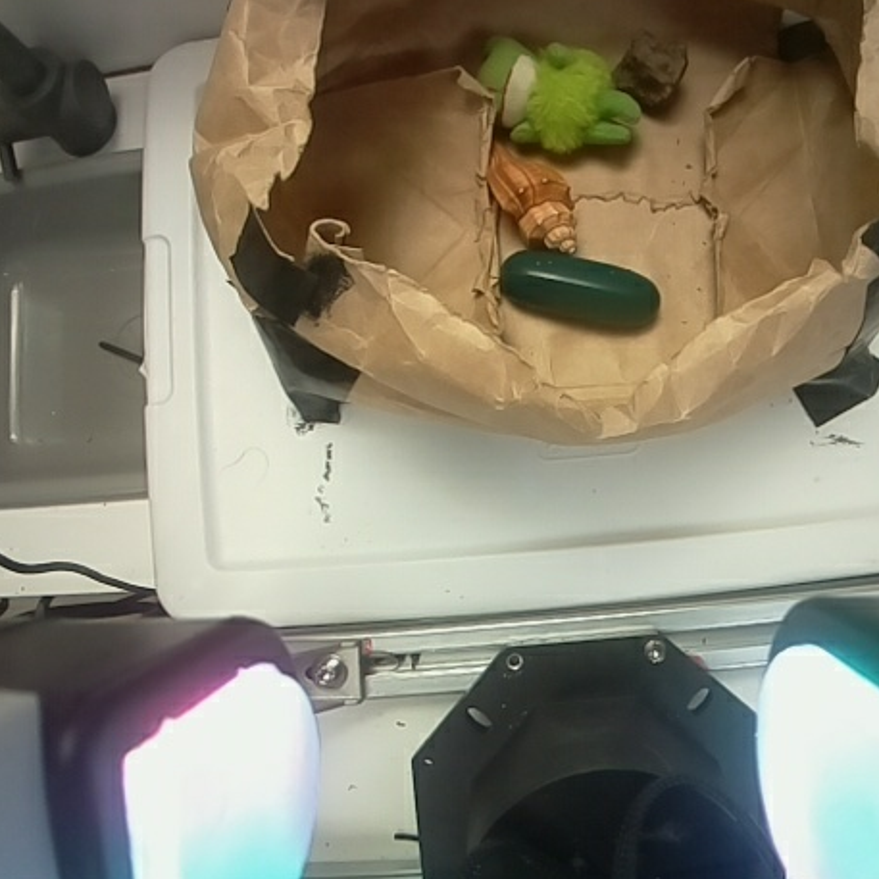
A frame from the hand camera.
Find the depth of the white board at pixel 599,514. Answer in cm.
roughly 28.5 centimetres
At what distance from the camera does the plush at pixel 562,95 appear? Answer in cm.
roughly 27.5 centimetres
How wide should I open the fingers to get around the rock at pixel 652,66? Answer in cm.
roughly 2.7 centimetres
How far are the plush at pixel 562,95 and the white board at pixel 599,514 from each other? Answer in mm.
roughly 187 millimetres
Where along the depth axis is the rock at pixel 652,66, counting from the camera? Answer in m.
roughly 0.277 metres
